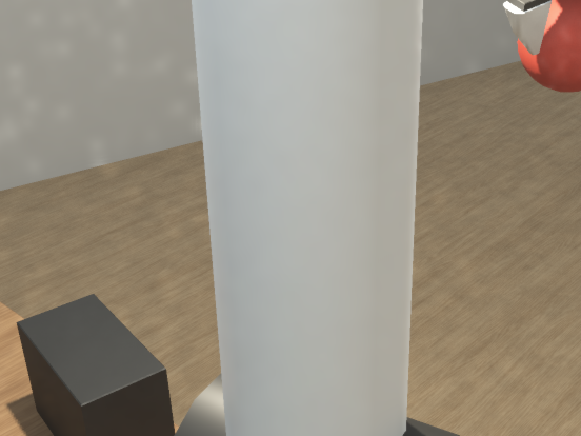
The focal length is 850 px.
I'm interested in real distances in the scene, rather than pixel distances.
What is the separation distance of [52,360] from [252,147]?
1.308 feet

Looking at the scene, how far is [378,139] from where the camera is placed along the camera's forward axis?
0.247m

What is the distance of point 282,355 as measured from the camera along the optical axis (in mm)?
275

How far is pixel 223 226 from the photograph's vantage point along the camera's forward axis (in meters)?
0.269

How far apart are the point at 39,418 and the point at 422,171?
7.004 feet

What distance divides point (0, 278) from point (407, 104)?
2.130m

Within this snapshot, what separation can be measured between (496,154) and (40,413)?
2.316 meters

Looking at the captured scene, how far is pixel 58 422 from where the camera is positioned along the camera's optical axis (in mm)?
625

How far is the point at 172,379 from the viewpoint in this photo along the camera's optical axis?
1825mm

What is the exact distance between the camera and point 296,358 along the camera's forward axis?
0.275 m

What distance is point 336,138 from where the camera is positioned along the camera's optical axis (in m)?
0.241

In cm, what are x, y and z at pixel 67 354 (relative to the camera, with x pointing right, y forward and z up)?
(-15.6, 60.0, -9.5)

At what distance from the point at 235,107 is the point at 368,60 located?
4.1 cm

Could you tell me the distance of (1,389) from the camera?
27.80 inches

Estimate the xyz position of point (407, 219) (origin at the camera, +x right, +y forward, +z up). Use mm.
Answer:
(38, 274, -1)

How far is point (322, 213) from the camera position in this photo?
0.821 feet

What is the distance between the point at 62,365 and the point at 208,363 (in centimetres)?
129.7

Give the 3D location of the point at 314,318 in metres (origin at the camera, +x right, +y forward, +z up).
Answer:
(0.007, 0.267, -0.032)

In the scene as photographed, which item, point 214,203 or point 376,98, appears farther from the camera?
point 214,203

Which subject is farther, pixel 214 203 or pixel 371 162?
pixel 214 203
